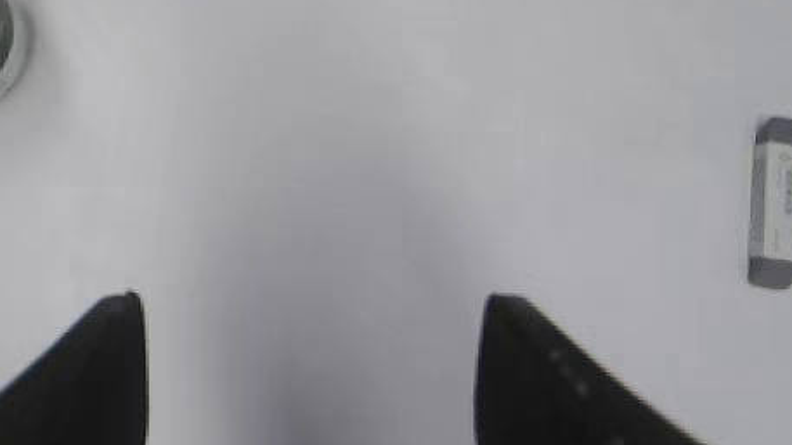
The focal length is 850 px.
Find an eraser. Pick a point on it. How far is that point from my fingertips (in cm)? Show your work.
Where the fingertips would meet: at (310, 380), depth: about 12.0 cm
Eraser: at (779, 215), depth: about 32.1 cm
Ahead = object depth - fingertip depth = 32.1 - 12.0 = 20.1 cm
Right of the fingertips: about 17.9 cm
Down from the fingertips: about -0.3 cm
Straight-line distance = sqrt(ahead^2 + right^2 + down^2) = sqrt(20.1^2 + 17.9^2 + (-0.3)^2) = 26.9 cm
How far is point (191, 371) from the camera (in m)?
0.307
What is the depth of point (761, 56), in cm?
34.0
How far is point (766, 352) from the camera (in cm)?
32.2
